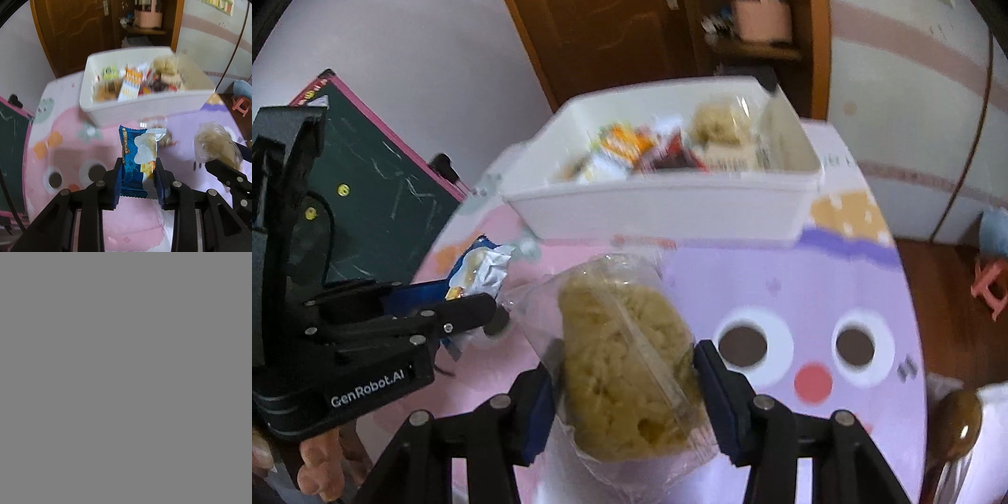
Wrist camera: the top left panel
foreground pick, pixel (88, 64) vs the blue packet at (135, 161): the blue packet at (135, 161)
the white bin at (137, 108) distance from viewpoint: 240 mm
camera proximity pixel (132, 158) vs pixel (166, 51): pixel (132, 158)
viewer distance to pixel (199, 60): 811 mm
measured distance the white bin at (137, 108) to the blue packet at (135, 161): 152 mm
